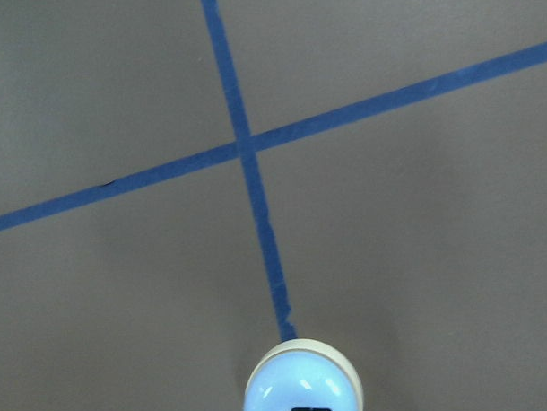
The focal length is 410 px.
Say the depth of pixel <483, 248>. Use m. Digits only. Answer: 0.220
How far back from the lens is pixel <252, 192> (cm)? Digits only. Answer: 24.8
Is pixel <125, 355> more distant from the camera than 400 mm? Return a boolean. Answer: false
